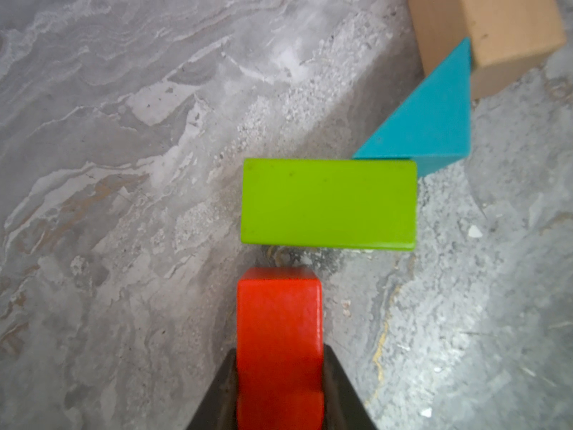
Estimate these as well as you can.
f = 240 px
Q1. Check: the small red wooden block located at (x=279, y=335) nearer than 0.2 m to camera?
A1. yes

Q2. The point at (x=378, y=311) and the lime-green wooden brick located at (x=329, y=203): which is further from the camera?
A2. the point at (x=378, y=311)

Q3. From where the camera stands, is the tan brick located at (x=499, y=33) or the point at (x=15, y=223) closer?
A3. the tan brick located at (x=499, y=33)

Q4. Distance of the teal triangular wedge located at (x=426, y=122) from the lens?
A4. 0.084 m

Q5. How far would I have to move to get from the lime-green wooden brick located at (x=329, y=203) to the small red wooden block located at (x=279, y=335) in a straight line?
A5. 0.044 m

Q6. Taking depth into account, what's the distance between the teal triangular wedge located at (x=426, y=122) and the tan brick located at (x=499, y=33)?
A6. 0.035 m

